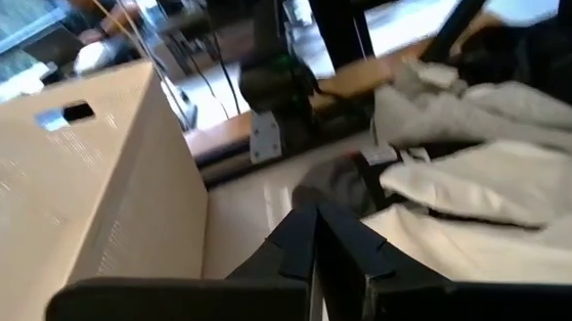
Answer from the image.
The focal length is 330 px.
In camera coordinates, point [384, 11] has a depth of 0.675 meters.
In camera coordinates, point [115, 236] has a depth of 0.236 meters.
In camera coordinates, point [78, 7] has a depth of 1.972 meters.
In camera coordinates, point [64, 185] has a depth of 0.477 meters.
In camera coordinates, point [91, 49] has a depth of 1.710 meters.
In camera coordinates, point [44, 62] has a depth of 1.805 meters.
